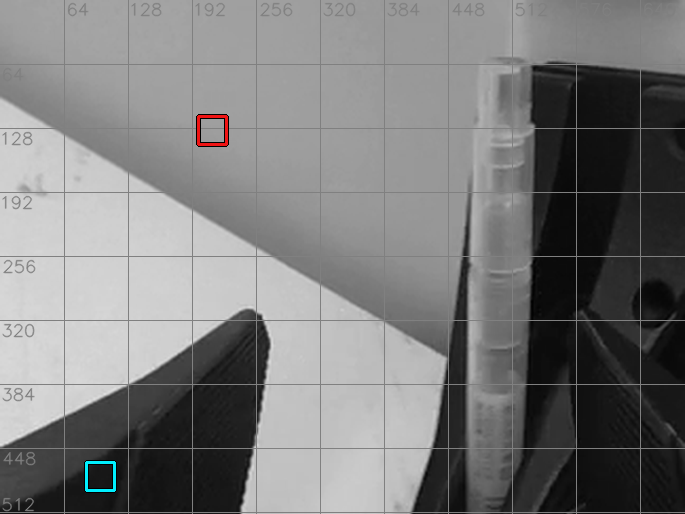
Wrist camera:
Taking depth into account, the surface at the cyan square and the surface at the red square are 77.8 centimeters apart.
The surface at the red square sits 84.1 centimeters from the camera.
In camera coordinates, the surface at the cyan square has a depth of 8.4 centimeters.
